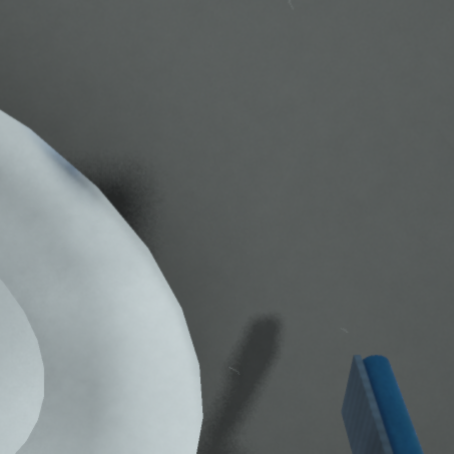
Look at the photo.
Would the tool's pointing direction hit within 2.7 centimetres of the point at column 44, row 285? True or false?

False.

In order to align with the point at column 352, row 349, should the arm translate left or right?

Pretty sure it's right.

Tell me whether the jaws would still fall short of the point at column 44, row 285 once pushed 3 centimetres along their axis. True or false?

True.

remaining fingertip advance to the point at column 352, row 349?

5.6 centimetres or so.

